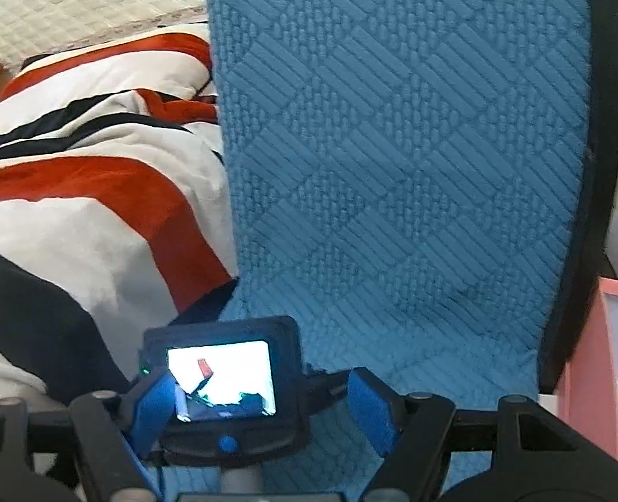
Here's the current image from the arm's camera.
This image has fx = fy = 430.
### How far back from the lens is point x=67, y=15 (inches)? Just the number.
32.9

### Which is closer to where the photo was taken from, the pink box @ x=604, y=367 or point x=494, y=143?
pink box @ x=604, y=367

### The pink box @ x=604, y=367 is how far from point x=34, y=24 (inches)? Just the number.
51.4

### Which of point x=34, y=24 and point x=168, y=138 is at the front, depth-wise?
point x=168, y=138

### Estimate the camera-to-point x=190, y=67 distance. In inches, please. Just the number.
26.1

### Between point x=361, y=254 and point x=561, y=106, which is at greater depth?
point x=361, y=254

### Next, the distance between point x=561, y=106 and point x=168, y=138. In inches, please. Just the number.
17.6

